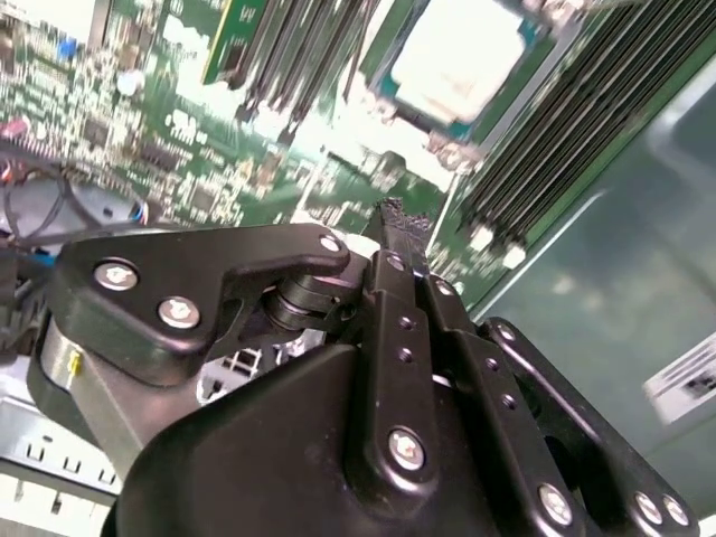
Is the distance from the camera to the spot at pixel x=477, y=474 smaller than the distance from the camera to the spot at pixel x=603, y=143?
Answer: yes
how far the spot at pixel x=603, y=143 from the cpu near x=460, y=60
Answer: About 78 millimetres, straight-line.
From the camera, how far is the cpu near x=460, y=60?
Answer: The cpu near x=460, y=60 sits about 180 millimetres away.
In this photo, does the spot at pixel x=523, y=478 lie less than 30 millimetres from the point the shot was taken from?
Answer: no
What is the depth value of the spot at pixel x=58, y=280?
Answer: 67 millimetres or so.
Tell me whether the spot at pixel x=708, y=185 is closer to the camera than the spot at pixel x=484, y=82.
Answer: yes
